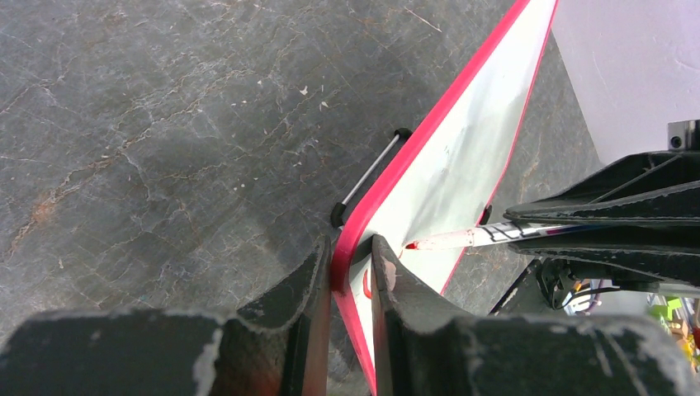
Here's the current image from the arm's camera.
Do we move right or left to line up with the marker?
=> right
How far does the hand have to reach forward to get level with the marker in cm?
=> 1.8
